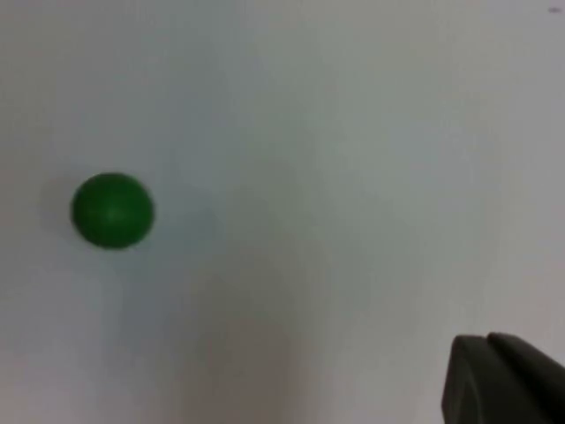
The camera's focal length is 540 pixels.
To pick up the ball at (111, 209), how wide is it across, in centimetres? 4.4
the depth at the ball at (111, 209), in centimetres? 29.0
